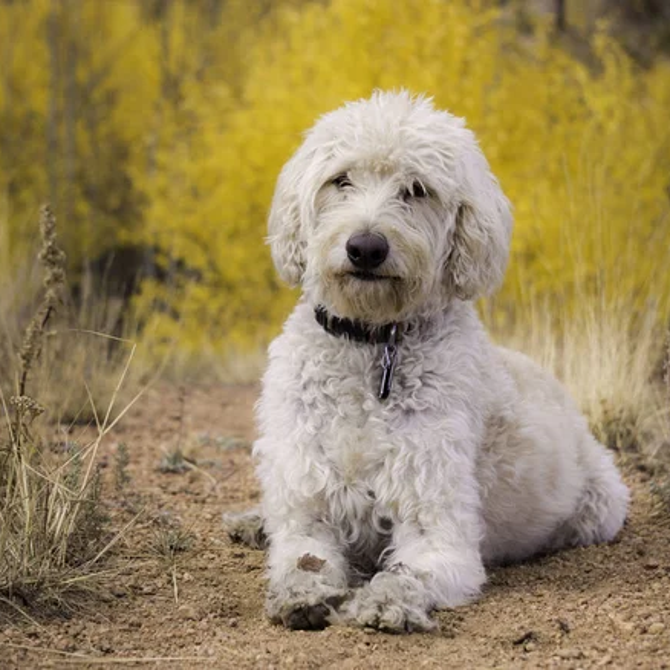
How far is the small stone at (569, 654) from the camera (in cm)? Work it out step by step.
Edge pixels: (556, 653), (583, 653)
Real span ≈ 8.6 cm
Span in pixels = 583 − 556 = 27 px
Focal length ≈ 1050 px
Distance from the camera = focal length × real span / span in pixels = 1050 × 8.6 / 27 = 334.4 cm
